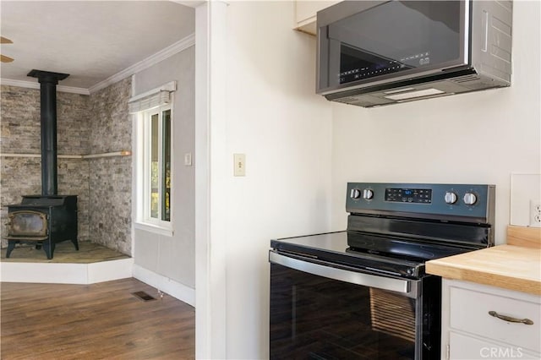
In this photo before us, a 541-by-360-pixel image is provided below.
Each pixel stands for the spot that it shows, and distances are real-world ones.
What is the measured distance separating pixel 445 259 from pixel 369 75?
76 cm

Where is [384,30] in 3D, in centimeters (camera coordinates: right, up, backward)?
(43, 57, -160)

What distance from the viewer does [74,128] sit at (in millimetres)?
5938

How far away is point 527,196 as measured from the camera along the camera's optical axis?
1.54 meters

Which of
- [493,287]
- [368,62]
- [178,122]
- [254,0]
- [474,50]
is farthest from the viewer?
[178,122]

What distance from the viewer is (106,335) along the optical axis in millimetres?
2984

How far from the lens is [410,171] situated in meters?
1.95

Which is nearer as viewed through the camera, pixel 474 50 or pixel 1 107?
pixel 474 50

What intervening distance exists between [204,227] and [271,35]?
3.27 feet

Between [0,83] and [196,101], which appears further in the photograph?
[0,83]

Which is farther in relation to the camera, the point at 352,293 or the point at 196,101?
the point at 196,101

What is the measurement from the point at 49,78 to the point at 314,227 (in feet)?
14.5

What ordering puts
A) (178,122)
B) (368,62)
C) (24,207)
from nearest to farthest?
1. (368,62)
2. (178,122)
3. (24,207)

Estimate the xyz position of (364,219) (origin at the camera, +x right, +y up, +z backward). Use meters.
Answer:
(0.45, -0.19, -1.98)

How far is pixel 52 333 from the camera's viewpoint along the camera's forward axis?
303cm

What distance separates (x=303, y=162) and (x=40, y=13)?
243cm

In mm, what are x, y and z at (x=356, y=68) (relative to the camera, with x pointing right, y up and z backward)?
(348, 454, -1698)

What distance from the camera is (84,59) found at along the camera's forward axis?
14.5ft

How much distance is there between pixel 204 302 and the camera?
1.87m

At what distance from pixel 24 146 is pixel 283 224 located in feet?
16.0

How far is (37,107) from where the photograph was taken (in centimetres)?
568

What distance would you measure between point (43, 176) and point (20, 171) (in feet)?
1.65

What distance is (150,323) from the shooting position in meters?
3.26
